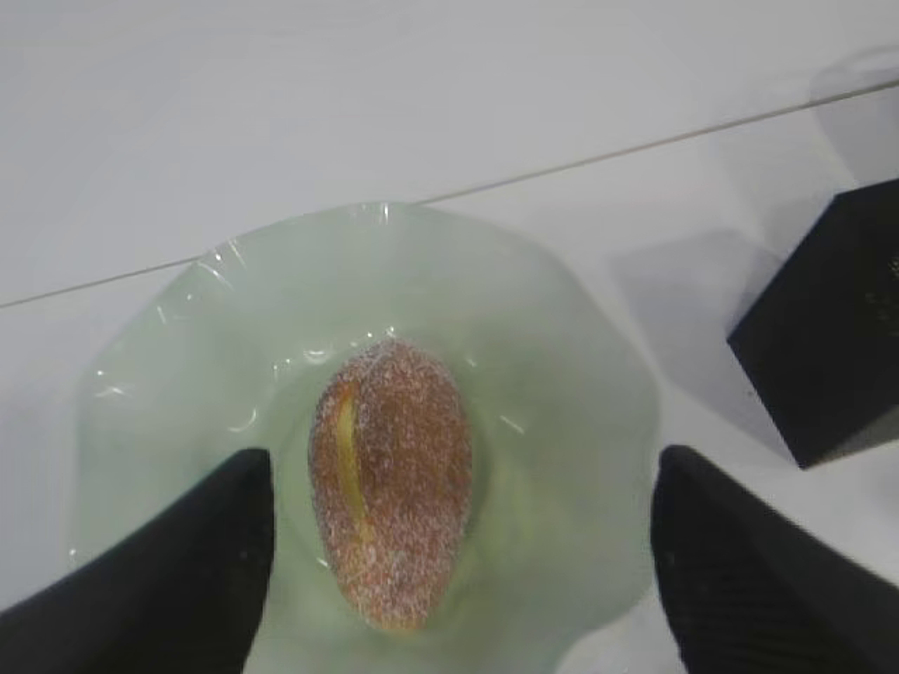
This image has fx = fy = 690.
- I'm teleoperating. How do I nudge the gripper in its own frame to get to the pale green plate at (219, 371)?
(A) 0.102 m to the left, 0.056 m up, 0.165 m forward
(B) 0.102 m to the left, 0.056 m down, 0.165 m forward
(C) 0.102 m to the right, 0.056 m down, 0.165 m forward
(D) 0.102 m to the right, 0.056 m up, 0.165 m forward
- B
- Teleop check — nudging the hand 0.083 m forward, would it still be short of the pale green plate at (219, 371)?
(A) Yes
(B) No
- A
